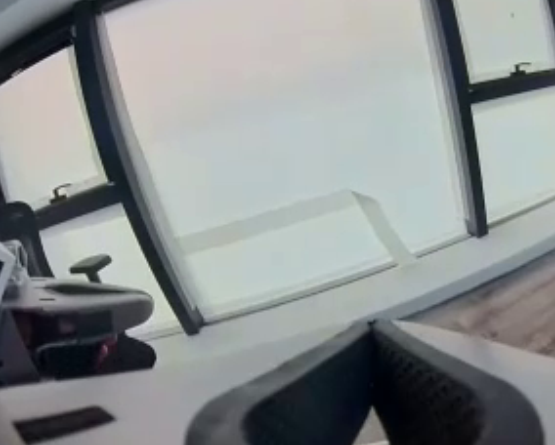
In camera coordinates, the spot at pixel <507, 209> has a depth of 1440 millimetres.
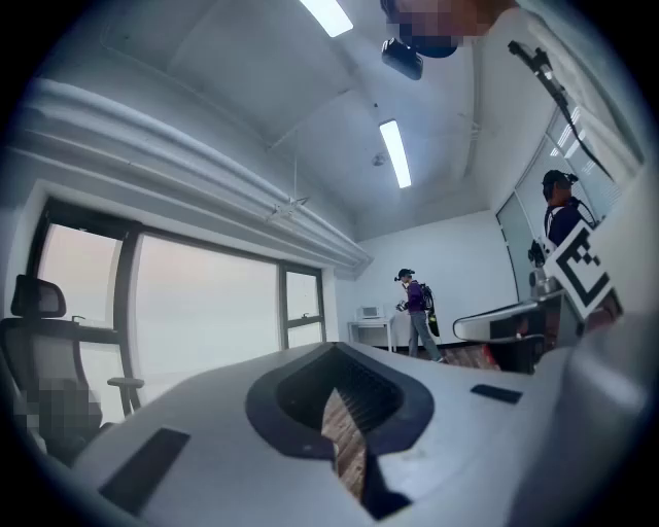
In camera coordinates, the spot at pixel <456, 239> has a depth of 2561 millimetres.
